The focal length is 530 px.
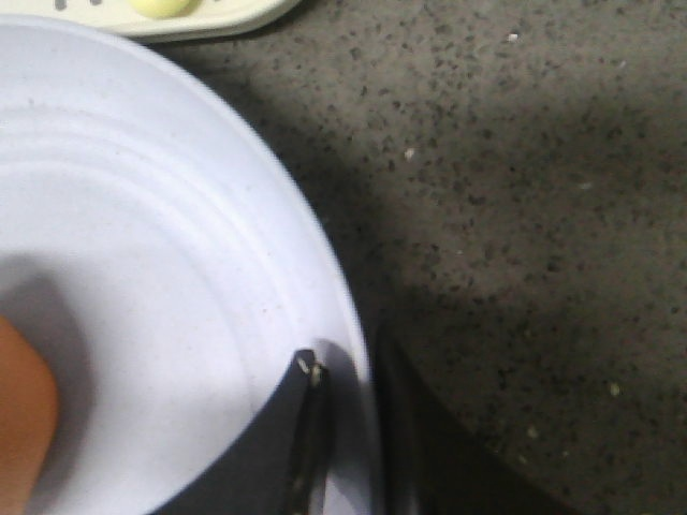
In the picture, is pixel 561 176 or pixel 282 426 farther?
pixel 561 176

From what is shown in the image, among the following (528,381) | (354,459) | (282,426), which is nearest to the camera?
(282,426)

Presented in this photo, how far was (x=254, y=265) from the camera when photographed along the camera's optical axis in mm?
137

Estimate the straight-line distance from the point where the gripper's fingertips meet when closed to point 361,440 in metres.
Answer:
0.01

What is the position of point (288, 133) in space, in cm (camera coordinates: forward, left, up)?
(15.0, 1.5, 3.2)

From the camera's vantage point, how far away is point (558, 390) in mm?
131

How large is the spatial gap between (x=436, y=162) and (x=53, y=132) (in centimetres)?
10.8

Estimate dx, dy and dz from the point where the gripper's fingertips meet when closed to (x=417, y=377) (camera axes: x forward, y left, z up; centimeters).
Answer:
(-1.9, -1.1, 0.8)

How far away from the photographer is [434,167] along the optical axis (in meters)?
0.14

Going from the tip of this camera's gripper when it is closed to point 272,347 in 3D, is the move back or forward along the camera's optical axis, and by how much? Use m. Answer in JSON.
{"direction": "forward", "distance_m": 0.021}

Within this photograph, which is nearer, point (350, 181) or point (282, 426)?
point (282, 426)

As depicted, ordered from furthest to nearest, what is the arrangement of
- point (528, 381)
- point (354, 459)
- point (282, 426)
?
point (528, 381), point (354, 459), point (282, 426)

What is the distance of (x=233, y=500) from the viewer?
64 millimetres

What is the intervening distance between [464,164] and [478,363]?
5.2 cm

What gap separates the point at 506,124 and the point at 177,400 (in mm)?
114

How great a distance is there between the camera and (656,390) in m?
0.13

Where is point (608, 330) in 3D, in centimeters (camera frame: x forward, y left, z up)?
(13.0, -6.6, -2.1)

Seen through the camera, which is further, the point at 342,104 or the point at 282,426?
the point at 342,104

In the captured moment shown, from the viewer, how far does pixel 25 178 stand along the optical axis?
6.14 inches

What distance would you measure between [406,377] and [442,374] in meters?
0.04

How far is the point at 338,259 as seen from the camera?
14.4 centimetres

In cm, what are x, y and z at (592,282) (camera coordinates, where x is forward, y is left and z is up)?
(13.2, -6.3, -0.9)

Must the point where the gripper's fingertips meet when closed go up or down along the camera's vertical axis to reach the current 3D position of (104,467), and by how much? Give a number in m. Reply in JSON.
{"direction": "down", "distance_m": 0.028}

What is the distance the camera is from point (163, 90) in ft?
0.41

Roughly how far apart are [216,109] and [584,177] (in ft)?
0.30

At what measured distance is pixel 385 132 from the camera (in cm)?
14.5
